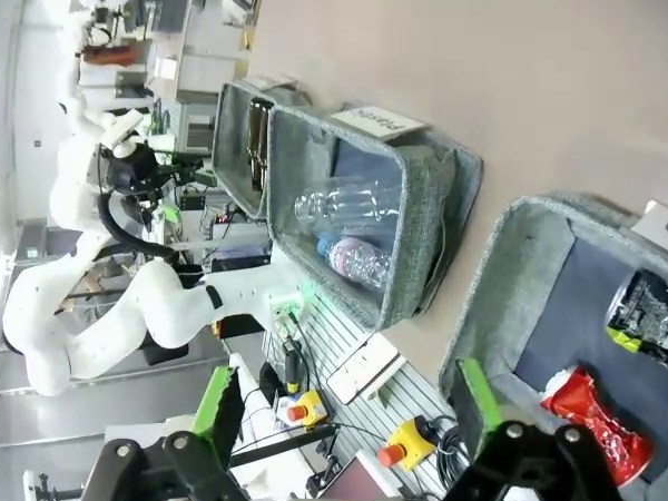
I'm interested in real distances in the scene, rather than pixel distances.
Measure the straight-line distance from the spot at pixel (600,129) to the spot at pixel (662,293).
15.2 centimeters.

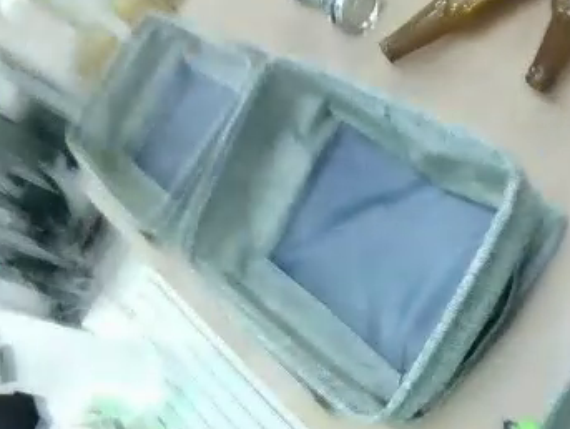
Measure the straight-line distance from the spot at pixel (316,83) to the spot at pixel (72,45).
192.4 centimeters.

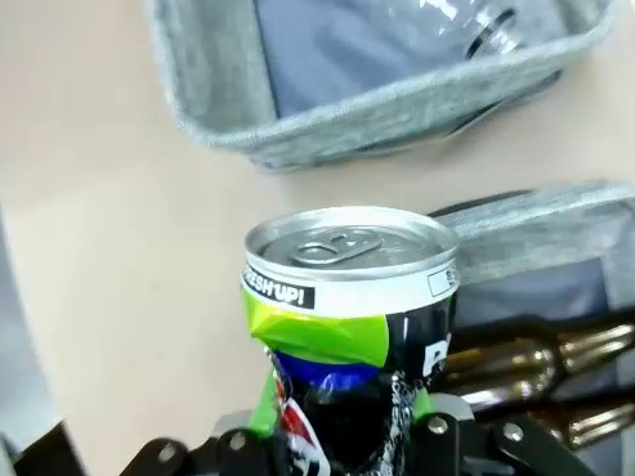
Measure the straight-line distance from the spot at pixel (621,421) to the spot at pixel (540,243).
12.9 centimeters.

